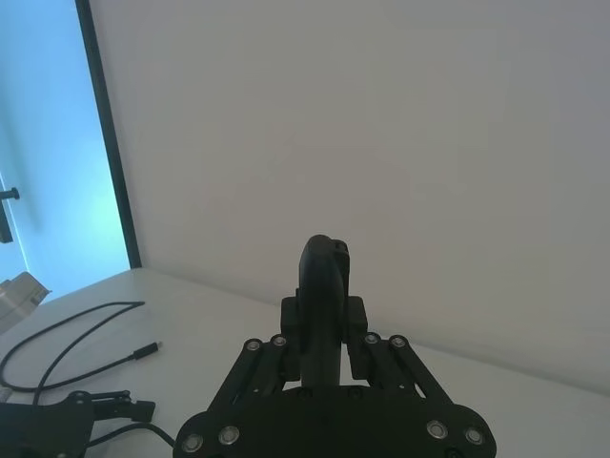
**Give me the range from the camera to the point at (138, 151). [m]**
About 0.676 meters.

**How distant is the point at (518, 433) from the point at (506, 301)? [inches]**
Roughly 5.3 inches in a straight line.

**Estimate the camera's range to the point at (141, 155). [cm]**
About 67.5 centimeters from the camera.

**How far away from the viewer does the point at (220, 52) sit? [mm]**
Its depth is about 525 millimeters.

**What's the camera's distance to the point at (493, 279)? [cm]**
The point at (493, 279) sits about 41.3 centimeters away.

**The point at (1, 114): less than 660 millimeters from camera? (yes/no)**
No

